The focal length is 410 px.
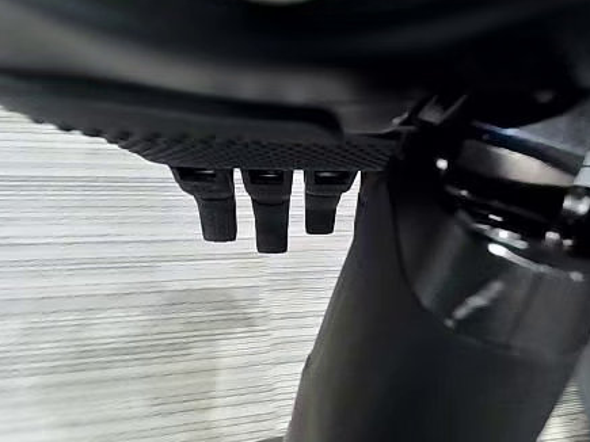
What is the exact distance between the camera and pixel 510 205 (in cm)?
6.9

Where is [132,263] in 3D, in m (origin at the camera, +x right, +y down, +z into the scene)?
(-0.239, 0.063, 0.626)

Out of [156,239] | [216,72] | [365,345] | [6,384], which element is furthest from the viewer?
[156,239]

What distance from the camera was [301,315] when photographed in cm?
63.0

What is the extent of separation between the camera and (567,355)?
7.0cm

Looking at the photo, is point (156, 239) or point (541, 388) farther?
point (156, 239)

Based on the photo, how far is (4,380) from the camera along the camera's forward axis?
0.512 m

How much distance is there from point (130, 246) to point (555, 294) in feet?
2.092

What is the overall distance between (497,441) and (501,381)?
0.055 feet

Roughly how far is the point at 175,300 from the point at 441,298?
1.921 ft

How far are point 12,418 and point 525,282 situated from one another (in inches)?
23.53

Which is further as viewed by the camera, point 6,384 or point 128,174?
point 128,174

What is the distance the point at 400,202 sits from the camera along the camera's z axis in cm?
7.5

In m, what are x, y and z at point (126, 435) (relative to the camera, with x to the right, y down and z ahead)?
(-0.201, 0.258, 0.511)

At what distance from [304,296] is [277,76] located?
597mm

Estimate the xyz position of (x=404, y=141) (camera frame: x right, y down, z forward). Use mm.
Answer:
(20, -14, 72)

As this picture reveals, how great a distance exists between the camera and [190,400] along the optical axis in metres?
0.556

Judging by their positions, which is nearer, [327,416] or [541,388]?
[541,388]

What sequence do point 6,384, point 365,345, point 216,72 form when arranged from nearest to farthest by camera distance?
point 216,72 < point 365,345 < point 6,384

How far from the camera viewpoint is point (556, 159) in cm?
6.6

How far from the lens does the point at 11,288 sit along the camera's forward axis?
585 millimetres

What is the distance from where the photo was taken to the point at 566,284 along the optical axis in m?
0.066

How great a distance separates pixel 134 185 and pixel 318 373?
634 millimetres
